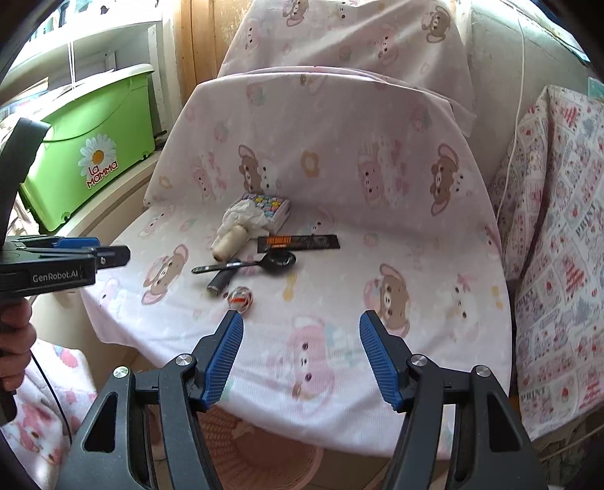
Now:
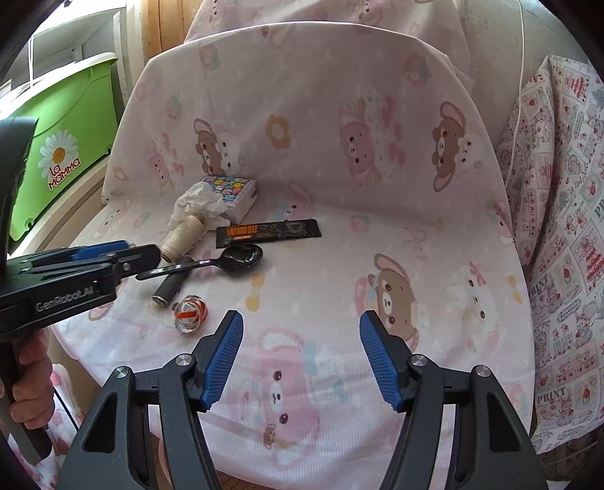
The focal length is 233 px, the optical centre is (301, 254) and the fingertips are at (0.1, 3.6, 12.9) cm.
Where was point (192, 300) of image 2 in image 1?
[242, 290]
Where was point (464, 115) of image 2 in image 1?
[457, 155]
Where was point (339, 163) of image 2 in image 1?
[357, 191]
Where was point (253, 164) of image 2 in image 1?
[287, 187]
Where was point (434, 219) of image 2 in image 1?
[431, 237]
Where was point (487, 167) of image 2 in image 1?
[477, 196]
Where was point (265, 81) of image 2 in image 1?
[302, 122]
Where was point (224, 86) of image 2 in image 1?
[267, 120]
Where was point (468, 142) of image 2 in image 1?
[461, 176]
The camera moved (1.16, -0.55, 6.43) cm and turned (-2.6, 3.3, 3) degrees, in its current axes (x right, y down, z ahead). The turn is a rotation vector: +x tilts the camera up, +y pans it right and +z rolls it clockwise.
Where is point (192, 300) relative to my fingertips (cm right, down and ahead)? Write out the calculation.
Match in image 1: (242, 290)
Lens distortion: too large to triangulate
Depth by eye ≈ 15.6 cm
Right of the camera ≈ -8.0 cm
Down from the camera ≈ 3.4 cm
Offset = (right, down, depth) − fingertips = (-8.0, 3.4, 15.6) − (0.1, 3.6, 12.9) = (-8.1, -0.2, 2.7) cm
Is that point where the fingertips would close? no
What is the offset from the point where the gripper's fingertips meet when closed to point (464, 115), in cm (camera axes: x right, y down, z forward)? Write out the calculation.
Match in image 1: (457, 155)
Lens distortion: too large to triangulate
Depth by eye ≈ 14.9 cm
Right of the camera ≈ 15.3 cm
Down from the camera ≈ -13.1 cm
Offset = (right, down, depth) − fingertips = (15.3, -13.1, 14.9) − (0.1, 3.6, 12.9) = (15.2, -16.7, 2.0) cm
Is that point where the fingertips would close? no
